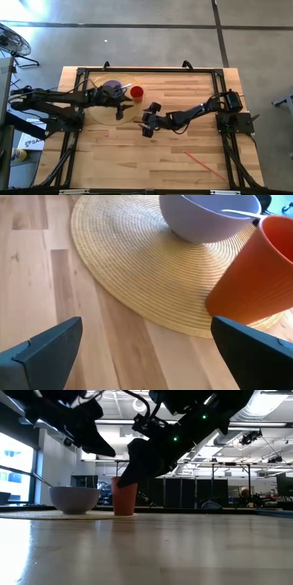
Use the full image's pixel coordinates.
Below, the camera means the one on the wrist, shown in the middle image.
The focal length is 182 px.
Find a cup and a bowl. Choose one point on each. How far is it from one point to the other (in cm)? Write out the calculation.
Cup: at (257, 275), depth: about 15.5 cm
Bowl: at (207, 212), depth: about 21.4 cm
Difference across the image: about 8.4 cm
Depth difference = 21.4 - 15.5 = 5.9 cm
Straight-line distance = sqrt(difference across the image^2 + depth difference^2) = sqrt(8.4^2 + 5.9^2) = 10.3 cm
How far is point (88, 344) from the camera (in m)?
0.170
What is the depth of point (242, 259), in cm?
16.9
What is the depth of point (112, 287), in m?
0.209
